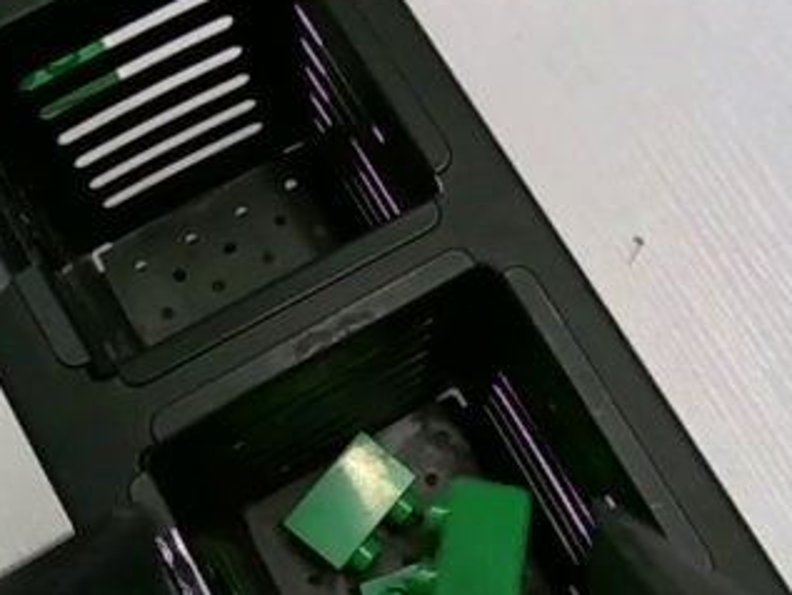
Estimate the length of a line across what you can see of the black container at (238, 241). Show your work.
Real span ≈ 10.4 cm
Opposite edges: (63, 499), (553, 233)
Apparent span = sqrt((553 - 63)^2 + (499 - 233)^2) = 558 px
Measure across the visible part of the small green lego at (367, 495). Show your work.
Real span ≈ 3.1 cm
Opposite edges: (318, 552), (398, 460)
Apparent span = sqrt((398 - 318)^2 + (552 - 460)^2) = 122 px
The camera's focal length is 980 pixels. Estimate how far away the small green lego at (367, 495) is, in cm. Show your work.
Depth = focal length * real span / apparent span = 980 * 3.1 / 122 = 24.9 cm
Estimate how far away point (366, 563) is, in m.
0.261
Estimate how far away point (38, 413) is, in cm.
18.0
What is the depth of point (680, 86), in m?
0.340
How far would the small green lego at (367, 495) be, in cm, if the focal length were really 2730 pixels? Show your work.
Depth = focal length * real span / apparent span = 2730 * 3.1 / 122 = 69.4 cm
